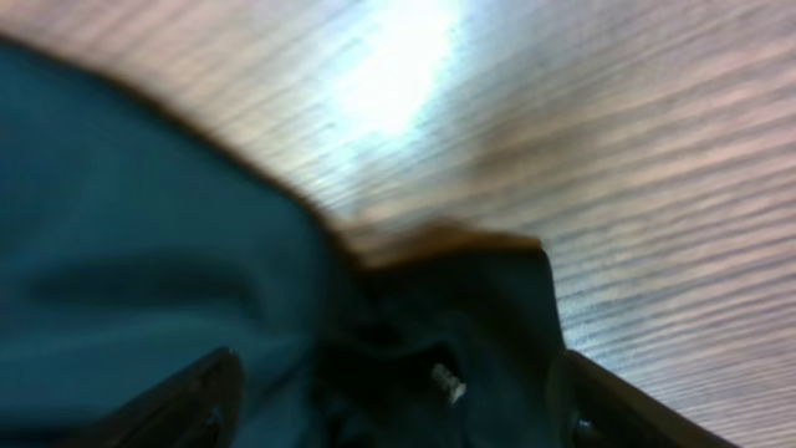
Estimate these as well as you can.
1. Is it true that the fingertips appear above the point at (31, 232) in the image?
No.
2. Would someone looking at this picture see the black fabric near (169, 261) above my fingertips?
Yes.
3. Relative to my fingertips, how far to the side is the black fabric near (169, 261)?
Roughly 9.7 centimeters to the left for the black fabric.
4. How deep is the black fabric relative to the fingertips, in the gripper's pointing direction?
7.8 centimeters more.
